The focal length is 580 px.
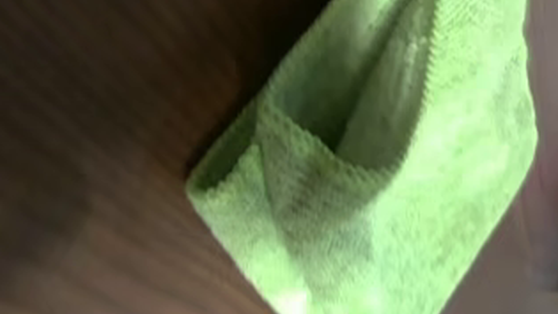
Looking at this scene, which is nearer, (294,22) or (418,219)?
(294,22)

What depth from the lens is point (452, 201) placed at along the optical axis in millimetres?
203

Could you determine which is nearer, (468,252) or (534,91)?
(468,252)

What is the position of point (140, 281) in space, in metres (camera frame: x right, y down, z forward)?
(-0.033, 0.030, 0.143)

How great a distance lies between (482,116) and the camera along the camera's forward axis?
0.632 feet

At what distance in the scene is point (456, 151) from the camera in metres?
0.19

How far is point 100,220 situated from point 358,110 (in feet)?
0.21

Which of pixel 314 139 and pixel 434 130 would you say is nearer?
pixel 314 139

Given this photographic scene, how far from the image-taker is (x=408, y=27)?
0.14m

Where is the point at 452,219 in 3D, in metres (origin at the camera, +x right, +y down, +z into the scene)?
(0.064, 0.023, 0.208)

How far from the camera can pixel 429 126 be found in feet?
0.55

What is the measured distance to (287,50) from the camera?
157 millimetres

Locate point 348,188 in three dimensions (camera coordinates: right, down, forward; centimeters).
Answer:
(1.5, 0.7, 12.0)

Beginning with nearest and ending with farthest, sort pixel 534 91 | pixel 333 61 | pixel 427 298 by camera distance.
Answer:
pixel 333 61, pixel 427 298, pixel 534 91

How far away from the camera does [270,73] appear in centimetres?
15.5

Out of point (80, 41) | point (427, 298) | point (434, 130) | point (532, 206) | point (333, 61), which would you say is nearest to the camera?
point (80, 41)

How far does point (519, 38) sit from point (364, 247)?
10.4 centimetres

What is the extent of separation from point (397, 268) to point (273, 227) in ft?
0.21

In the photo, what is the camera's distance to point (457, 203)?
0.21 metres

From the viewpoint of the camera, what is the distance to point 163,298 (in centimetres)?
15.1

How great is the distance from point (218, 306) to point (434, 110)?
0.09 meters
